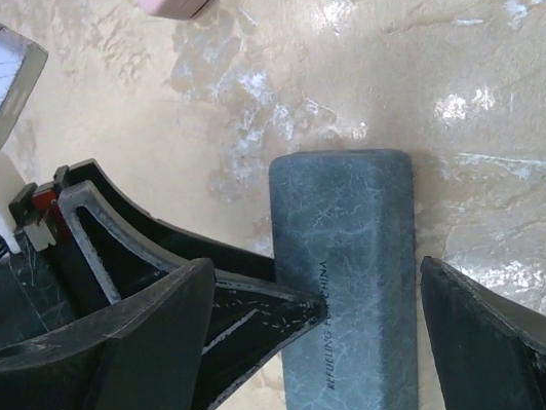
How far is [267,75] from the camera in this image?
0.860ft

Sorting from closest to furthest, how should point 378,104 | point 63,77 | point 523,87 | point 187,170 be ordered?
point 523,87 → point 378,104 → point 187,170 → point 63,77

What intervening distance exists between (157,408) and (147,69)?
30.0 cm

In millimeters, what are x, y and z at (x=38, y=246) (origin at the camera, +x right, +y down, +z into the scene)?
(-81, 14, 163)

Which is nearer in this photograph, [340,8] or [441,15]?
[441,15]

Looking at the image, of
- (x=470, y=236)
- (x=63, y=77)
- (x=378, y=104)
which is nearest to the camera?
(x=470, y=236)

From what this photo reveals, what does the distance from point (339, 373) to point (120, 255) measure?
118 mm

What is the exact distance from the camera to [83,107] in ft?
1.466

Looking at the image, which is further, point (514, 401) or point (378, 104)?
point (378, 104)

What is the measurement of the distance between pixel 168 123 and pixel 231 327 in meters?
0.200

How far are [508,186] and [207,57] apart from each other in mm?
207

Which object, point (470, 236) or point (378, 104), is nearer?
point (470, 236)

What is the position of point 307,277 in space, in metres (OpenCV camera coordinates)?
(0.017, 0.036, 0.216)

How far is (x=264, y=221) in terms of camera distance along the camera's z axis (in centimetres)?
28.6

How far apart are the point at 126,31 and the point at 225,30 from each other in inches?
4.85

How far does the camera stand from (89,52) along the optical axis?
418mm

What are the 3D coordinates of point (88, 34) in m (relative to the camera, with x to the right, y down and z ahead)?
(-0.162, -0.151, 0.414)

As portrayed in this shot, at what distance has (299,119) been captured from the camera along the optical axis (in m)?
0.250

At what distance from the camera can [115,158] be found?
1.373 feet

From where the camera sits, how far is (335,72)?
227 millimetres

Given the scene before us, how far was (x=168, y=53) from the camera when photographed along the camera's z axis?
33.0 centimetres

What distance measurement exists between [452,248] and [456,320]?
0.095 m

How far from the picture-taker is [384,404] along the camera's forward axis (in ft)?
0.653
